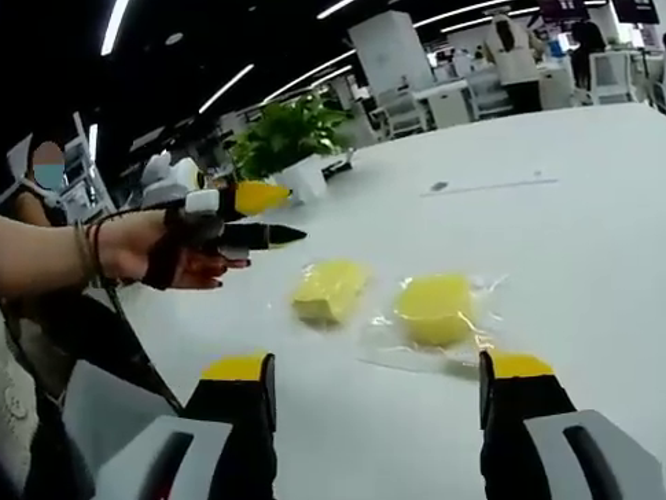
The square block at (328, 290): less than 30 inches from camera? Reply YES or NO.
YES
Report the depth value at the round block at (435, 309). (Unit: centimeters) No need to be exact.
26 centimeters
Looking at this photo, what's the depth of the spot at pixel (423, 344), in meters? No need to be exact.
0.27 meters
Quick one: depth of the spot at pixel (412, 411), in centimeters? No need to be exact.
22 centimeters
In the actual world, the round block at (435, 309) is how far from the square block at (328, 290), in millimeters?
147 millimeters
